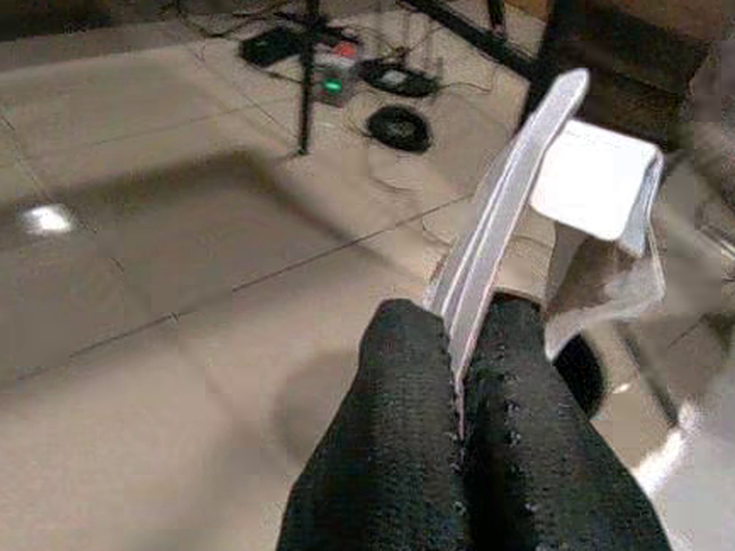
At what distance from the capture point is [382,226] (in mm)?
1392

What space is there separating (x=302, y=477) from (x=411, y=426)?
1.2 cm

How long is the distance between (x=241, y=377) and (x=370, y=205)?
0.52 meters

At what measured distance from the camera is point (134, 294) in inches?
46.02

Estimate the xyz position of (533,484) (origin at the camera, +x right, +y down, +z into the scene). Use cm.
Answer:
(1.5, 1.9, 6.1)

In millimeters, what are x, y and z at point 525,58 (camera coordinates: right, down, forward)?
(217, -298, 937)

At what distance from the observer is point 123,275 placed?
1.20 m

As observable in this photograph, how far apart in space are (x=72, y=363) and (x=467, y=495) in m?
1.08

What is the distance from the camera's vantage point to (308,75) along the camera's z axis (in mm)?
1419

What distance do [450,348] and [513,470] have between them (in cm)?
2.5

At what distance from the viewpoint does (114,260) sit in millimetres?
1224

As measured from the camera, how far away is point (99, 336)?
3.579ft

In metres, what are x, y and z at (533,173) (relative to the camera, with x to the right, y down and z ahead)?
(0.024, -0.015, 0.100)

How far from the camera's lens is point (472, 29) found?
3.269 ft

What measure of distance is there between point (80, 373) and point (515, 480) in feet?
3.52

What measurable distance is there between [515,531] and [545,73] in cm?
94.0

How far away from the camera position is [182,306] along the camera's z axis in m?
1.16

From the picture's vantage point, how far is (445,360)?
0.08 m
